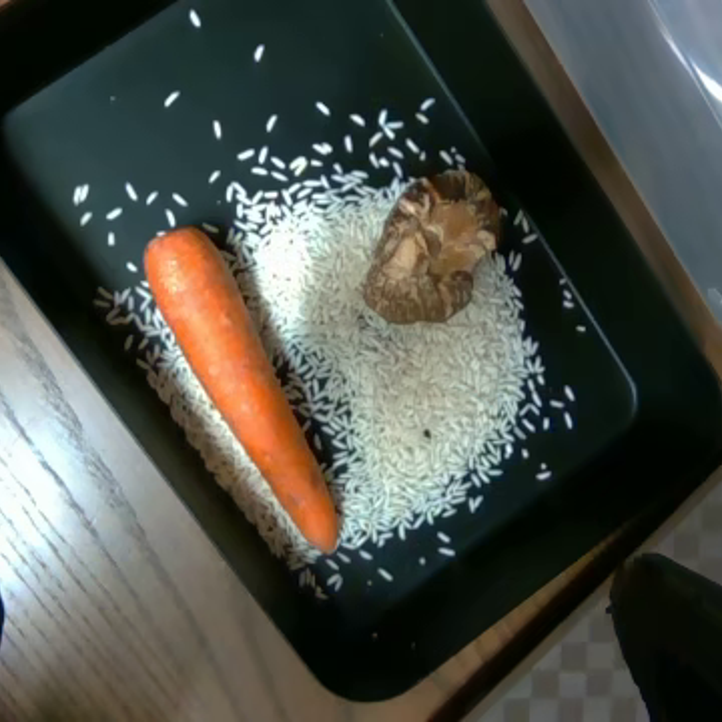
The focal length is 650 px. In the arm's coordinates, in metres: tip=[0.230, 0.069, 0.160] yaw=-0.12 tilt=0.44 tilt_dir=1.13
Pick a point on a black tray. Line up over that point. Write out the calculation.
Black tray: pixel (67, 101)
Going straight down, the gripper lands at: (249, 438)
Offset right in the image ~ -0.069 m
Offset up in the image ~ 0.126 m
Image right, in the arm's axes = (cos(yaw), sin(yaw)) = (cos(-0.12), sin(-0.12)) = (0.993, -0.120)
Image up, in the arm's axes = (-sin(yaw), cos(yaw)) = (0.120, 0.993)
Move = offset right * image right + offset up * image up = -0.069 * (0.993, -0.120) + 0.126 * (0.120, 0.993) = (-0.053, 0.133) m
Goal = tip + move = (0.230, 0.069) + (-0.053, 0.133) = (0.177, 0.202) m
Distance to move = sqrt((-0.053)**2 + 0.133**2) = 0.143 m
Lined up already (within 0.02 m)? 0.143 >= 0.02, so no
